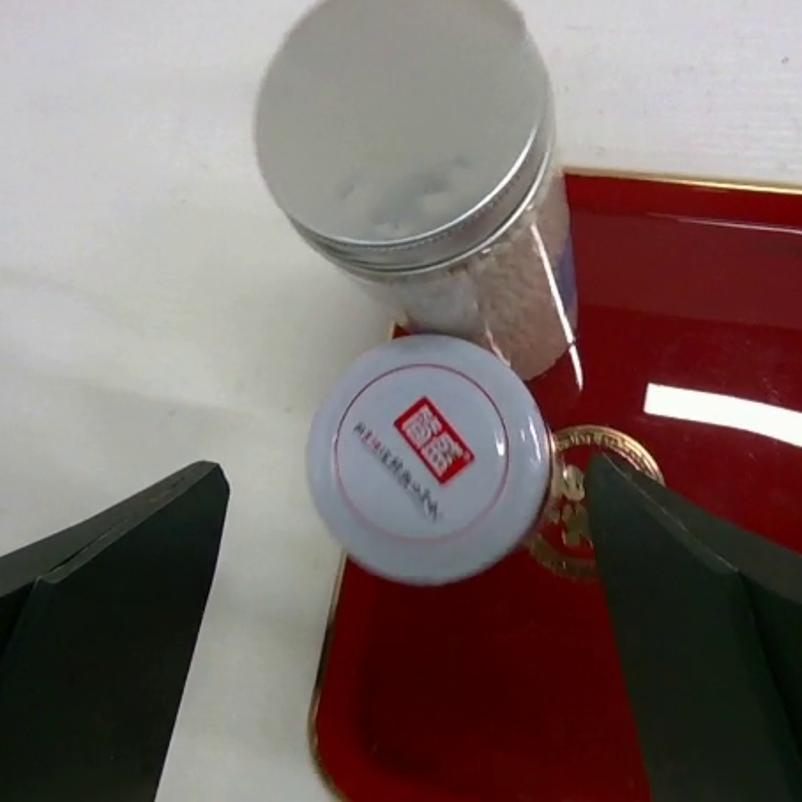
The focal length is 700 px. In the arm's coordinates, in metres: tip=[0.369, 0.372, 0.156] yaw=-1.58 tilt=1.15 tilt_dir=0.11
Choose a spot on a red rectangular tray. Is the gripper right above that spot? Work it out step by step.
Red rectangular tray: pixel (728, 364)
Going straight down, the gripper lands at: (430, 485)
Gap right in the image ≈ 0.087 m
Gap up in the image ≈ 0.051 m
Image right, in the arm's axes = (cos(yaw), sin(yaw)) = (cos(-1.58), sin(-1.58)) = (-0.009, -1.000)
Image up, in the arm's axes = (-sin(yaw), cos(yaw)) = (1.000, -0.009)
Move = gap right × image right + gap up × image up = 0.087 × (-0.009, -1.000) + 0.051 × (1.000, -0.009) = (0.050, -0.087) m
Target = tip + move = (0.369, 0.372) + (0.050, -0.087) = (0.419, 0.285) m
Distance to move = √(0.050² + (-0.087)²) = 0.100 m
Lined up (within 0.02 m)? 0.100 ≥ 0.02, so no
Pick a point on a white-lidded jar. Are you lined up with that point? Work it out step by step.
White-lidded jar: pixel (430, 449)
Going straight down, the gripper lands at: (430, 485)
Gap right in the image ≈ 0.000 m
Gap up in the image ≈ 0.009 m
Image right, in the arm's axes = (cos(yaw), sin(yaw)) = (cos(-1.58), sin(-1.58)) = (-0.009, -1.000)
Image up, in the arm's axes = (-sin(yaw), cos(yaw)) = (1.000, -0.009)
Move = gap right × image right + gap up × image up = 0.000 × (-0.009, -1.000) + 0.009 × (1.000, -0.009) = (0.009, 0.000) m
Target = tip + move = (0.369, 0.372) + (0.009, 0.000) = (0.378, 0.372) m
Distance to move = √(0.009² + 0.000²) = 0.009 m
Lined up (within 0.02 m)? 0.009 < 0.02, so yes
